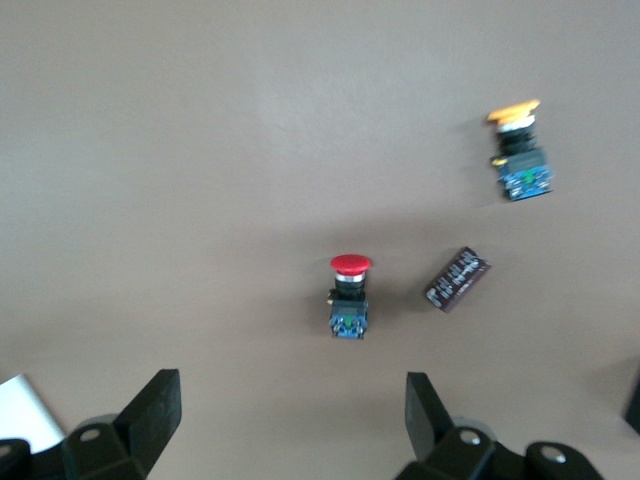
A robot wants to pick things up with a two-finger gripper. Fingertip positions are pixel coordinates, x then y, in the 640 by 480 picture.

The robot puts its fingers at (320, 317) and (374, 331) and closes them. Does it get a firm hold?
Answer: Yes

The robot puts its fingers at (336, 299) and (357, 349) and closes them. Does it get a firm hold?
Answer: No

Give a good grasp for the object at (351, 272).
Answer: [[319, 291], [378, 296]]

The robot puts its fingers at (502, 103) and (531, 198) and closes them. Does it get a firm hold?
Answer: Yes

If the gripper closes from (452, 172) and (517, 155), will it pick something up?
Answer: No

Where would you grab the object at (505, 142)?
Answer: [[479, 162], [545, 143]]

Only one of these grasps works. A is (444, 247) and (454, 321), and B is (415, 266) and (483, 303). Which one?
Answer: B

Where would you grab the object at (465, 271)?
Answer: [[436, 261], [475, 292]]

